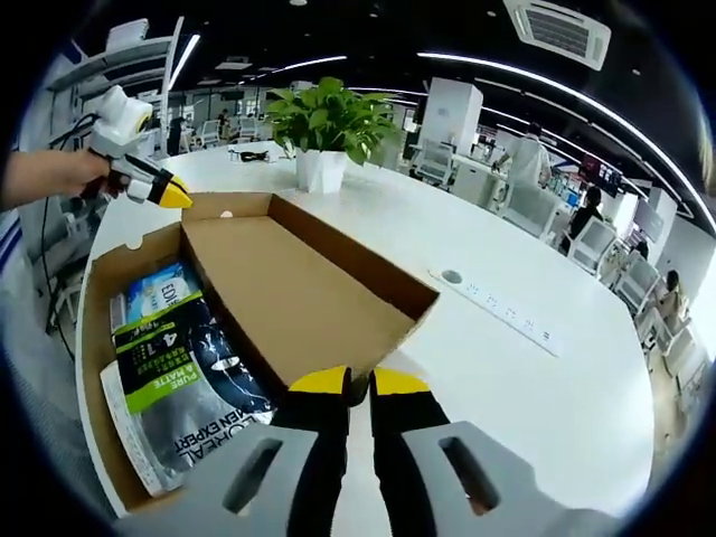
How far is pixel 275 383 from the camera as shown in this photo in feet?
0.436

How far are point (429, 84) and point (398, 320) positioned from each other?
6.517 m

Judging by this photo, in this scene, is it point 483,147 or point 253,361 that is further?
point 483,147

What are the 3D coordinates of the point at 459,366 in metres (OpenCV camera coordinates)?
(0.121, 0.123, 0.250)

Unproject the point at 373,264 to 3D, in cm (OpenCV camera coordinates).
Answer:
(1.4, -0.1, 24.9)

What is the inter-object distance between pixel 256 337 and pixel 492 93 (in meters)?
6.383

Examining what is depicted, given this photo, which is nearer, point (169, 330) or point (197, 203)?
point (169, 330)

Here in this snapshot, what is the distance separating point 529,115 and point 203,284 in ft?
22.501

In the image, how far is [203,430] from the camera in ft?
0.332

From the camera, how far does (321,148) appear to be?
0.545 meters

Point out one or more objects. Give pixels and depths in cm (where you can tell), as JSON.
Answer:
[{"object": "black-and-green pouch", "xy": [179, 375], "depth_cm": 12.5}, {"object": "white table", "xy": [537, 379], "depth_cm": 23.2}, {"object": "blue-and-white packet", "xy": [156, 293]}, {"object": "shoe box", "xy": [302, 291], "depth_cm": 21.8}]

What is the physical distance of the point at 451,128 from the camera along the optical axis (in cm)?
447.5

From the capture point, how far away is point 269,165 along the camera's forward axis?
871mm

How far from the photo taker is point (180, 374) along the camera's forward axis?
12.6 centimetres

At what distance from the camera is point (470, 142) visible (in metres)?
4.718

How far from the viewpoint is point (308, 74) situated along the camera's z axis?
4.962 metres

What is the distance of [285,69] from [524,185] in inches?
262.85

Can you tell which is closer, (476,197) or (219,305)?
(219,305)
